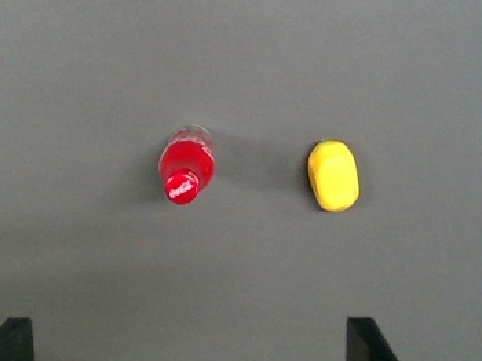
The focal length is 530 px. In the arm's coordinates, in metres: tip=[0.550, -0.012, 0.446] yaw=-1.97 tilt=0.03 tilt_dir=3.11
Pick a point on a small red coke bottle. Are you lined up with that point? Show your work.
Small red coke bottle: at (187, 157)
Spot straight below the gripper: (205, 129)
Error right in the picture ≈ -0.014 m
Error up in the picture ≈ -0.009 m
Picture right, in the arm's axes = (cos(yaw), sin(yaw)) = (cos(-1.97), sin(-1.97)) = (-0.389, -0.921)
Picture up, in the arm's axes = (-sin(yaw), cos(yaw)) = (0.921, -0.389)
Move = error right · picture right + error up · picture up = -0.014 · (-0.389, -0.921) + (-0.009) · (0.921, -0.389) = (-0.003, 0.016) m
Target = tip + move = (0.550, -0.012) + (-0.003, 0.016) = (0.547, 0.004) m
Distance to move = √((-0.003)² + 0.016²) = 0.016 m
Lined up (within 0.02 m)? 0.016 < 0.02, so yes
